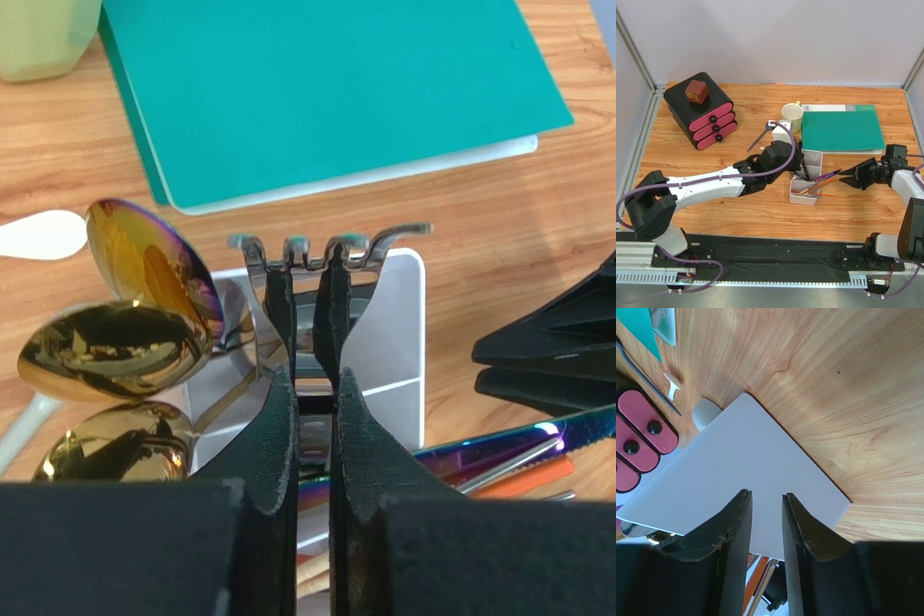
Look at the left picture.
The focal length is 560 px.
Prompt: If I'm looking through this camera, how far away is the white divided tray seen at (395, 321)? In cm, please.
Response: Around 22.8 centimeters.

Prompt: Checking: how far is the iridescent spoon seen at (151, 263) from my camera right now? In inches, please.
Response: I'd say 5.1 inches.

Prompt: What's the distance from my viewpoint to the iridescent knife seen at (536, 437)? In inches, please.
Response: Somewhere near 8.3 inches.

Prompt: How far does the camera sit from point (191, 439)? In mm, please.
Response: 168 millimeters from the camera.

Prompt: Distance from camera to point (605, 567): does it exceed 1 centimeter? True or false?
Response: true

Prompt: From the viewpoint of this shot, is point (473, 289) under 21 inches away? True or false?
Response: true

